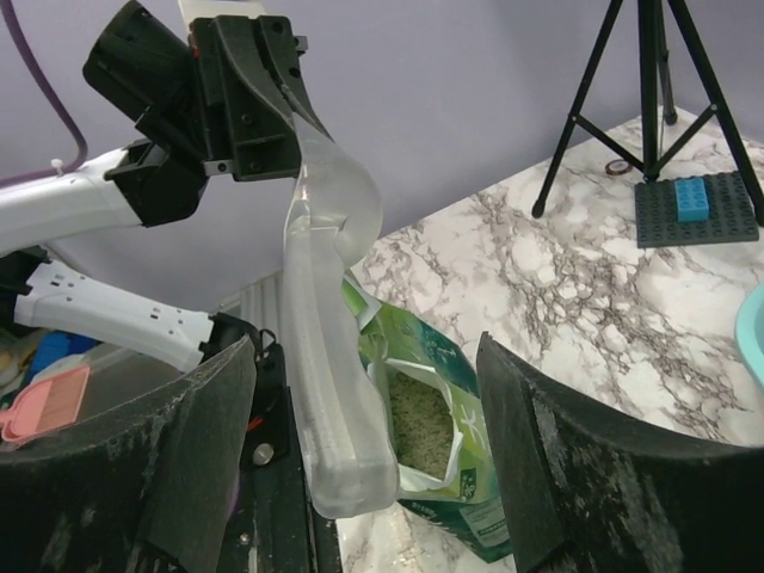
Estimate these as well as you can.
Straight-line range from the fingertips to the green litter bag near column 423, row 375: 17.8 centimeters.
